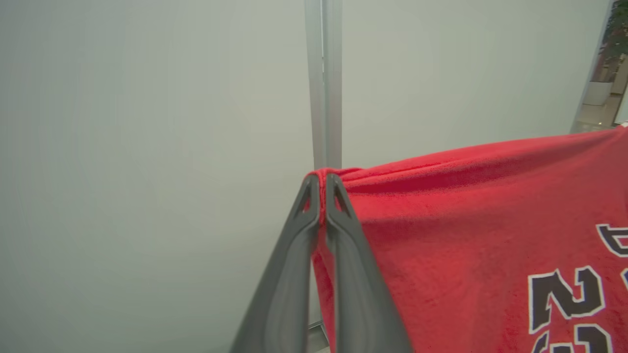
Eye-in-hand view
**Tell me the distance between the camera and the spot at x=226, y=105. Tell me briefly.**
I'd say 17.3 inches.

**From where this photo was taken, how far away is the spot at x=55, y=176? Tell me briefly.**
Roughly 15.0 inches from the viewpoint.

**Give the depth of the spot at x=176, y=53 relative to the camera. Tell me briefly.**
That's 15.0 inches.

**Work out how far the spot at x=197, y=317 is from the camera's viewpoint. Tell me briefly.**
It's 23.2 inches away.

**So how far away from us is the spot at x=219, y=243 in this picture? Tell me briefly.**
About 21.2 inches.

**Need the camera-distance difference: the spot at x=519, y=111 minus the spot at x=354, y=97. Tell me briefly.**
Close to 7.9 inches.

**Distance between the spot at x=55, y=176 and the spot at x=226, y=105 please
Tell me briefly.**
12.1 inches or so.

